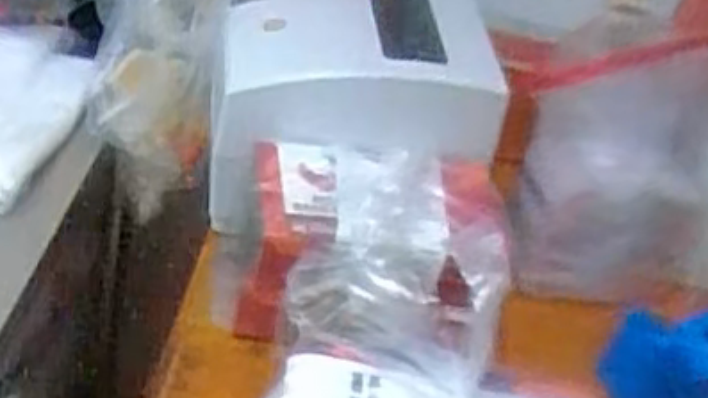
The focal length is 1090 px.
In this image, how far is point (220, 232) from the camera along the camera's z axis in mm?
921

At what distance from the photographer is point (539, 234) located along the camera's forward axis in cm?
92.7

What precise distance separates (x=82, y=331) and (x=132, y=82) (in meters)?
0.429

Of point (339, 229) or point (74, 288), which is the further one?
point (74, 288)

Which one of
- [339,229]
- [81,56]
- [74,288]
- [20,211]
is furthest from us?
[74,288]

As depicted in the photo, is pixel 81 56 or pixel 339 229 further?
pixel 81 56

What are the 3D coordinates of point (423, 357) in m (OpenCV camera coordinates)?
(0.039, 0.092, 0.640)

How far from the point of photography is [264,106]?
2.995ft

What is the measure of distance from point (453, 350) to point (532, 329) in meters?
0.370

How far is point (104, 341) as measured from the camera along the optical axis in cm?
123.6

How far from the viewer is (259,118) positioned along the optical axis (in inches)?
36.83

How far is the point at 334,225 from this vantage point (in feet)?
2.505

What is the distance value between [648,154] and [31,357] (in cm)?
73.7

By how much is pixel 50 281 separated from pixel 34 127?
29.2cm

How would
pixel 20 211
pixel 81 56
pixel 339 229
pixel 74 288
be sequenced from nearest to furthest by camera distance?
pixel 339 229
pixel 20 211
pixel 81 56
pixel 74 288

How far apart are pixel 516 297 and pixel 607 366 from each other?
0.392 ft

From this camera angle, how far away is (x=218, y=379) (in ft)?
2.585

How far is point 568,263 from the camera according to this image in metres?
0.937

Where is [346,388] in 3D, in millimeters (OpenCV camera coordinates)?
(-4, 110, 639)

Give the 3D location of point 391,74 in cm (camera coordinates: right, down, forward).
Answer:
(2.7, -9.5, 86.6)

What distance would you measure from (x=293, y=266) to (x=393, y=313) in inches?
5.65

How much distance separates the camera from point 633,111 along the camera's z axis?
898 millimetres
